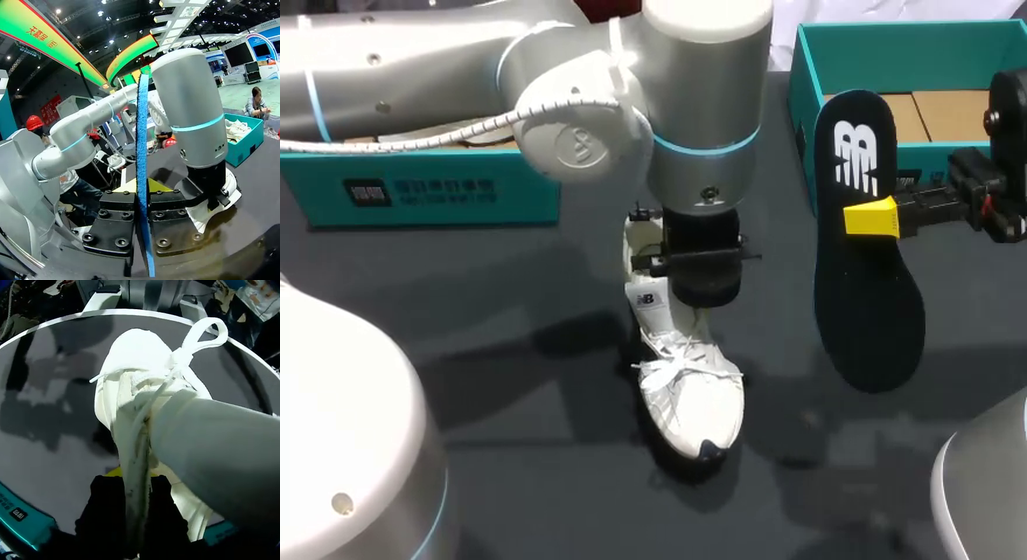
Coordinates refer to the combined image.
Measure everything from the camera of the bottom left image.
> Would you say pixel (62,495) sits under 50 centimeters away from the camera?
yes
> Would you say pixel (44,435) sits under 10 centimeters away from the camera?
no
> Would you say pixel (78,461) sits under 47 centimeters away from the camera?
yes
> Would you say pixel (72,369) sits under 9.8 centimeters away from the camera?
no
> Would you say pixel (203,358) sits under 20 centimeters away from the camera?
no
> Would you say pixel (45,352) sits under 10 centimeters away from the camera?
no
